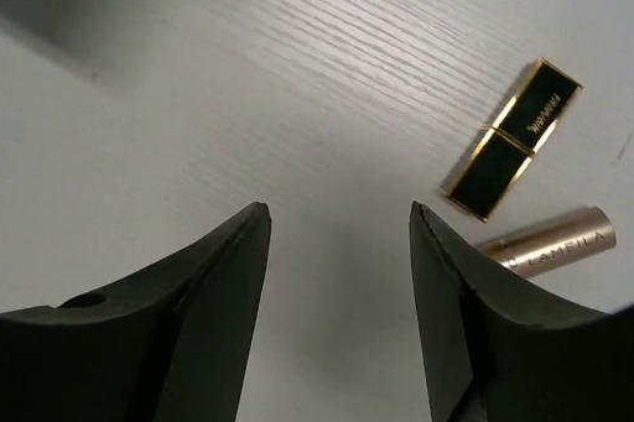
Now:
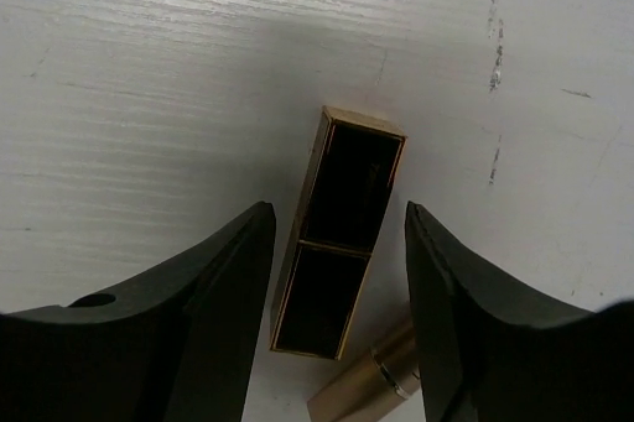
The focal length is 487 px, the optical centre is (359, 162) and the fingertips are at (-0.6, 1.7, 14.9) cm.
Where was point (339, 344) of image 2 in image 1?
[489, 211]
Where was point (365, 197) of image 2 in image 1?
[543, 114]
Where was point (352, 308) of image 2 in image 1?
[506, 190]
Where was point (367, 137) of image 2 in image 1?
[558, 76]
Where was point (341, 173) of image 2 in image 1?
[534, 93]
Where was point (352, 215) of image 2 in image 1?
[530, 123]
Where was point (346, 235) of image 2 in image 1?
[521, 135]
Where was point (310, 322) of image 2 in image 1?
[476, 186]
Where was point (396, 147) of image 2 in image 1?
[573, 90]
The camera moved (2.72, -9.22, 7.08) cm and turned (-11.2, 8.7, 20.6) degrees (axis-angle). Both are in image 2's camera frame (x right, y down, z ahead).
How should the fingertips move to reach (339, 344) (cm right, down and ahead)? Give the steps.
Same point in image 1: (489, 211)
Lens distortion: small
Corrected for the turn = (489, 211) rotated by (11.2, -8.7, -20.6) degrees = (406, 82)
Parallax in y = 82 - 344 = -262 px
Pixels from centre = 82 - 162 = -80 px
Depth = (focal length · move down - pixels from centre · move ahead) / parallax = (487 · (-9.22) - (-80) · 7.08) / (-262) = (-4490.14 - (-566.4)) / (-262) = -3923.74 / (-262) = 15.0 cm
Right of the camera = (x - centre x) · depth / focal length = (339 - 359) · 15.0 / 487 = -0.6 cm
Down from the camera = (y - centre y) · depth / focal length = (344 - 162) · 15.0 / 487 = 5.6 cm
Offset = (right, down, depth) - fingertips = (-0.6, 5.6, 15.0) - (-0.6, 1.7, 14.9) = (0.0, 3.9, 0.1) cm
Between the fingers? no
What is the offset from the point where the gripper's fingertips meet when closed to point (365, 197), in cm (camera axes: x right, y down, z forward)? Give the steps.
Same point in image 1: (543, 114)
Lens distortion: small
Corrected for the turn = (543, 114) rotated by (11.2, -8.7, -20.6) degrees = (425, -30)
Parallax in y = -30 - 197 = -227 px
Pixels from centre = -30 - 162 = -192 px
Depth = (focal length · move down - pixels from centre · move ahead) / parallax = (487 · (-9.22) - (-192) · 7.08) / (-227) = (-4490.14 - (-1359.36)) / (-227) = -3130.78 / (-227) = 13.8 cm
Right of the camera = (x - centre x) · depth / focal length = (365 - 359) · 13.8 / 487 = 0.2 cm
Down from the camera = (y - centre y) · depth / focal length = (197 - 162) · 13.8 / 487 = 1.0 cm
Offset = (right, down, depth) - fingertips = (0.2, 1.0, 13.8) - (-0.6, 1.7, 14.9) = (0.8, -0.7, -1.1) cm
Between the fingers? maybe
